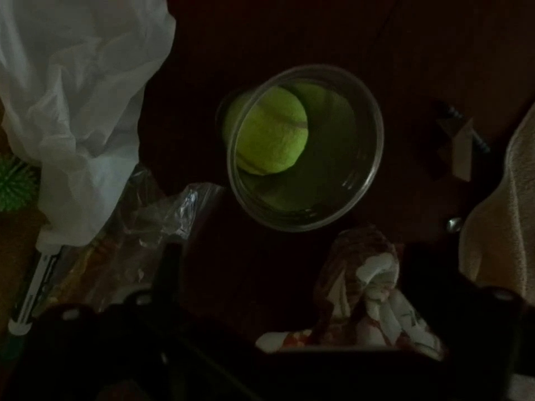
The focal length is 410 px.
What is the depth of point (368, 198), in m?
0.385
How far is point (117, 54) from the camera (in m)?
0.248
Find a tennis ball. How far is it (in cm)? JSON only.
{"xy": [274, 131], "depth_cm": 27.2}
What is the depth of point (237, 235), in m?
0.364
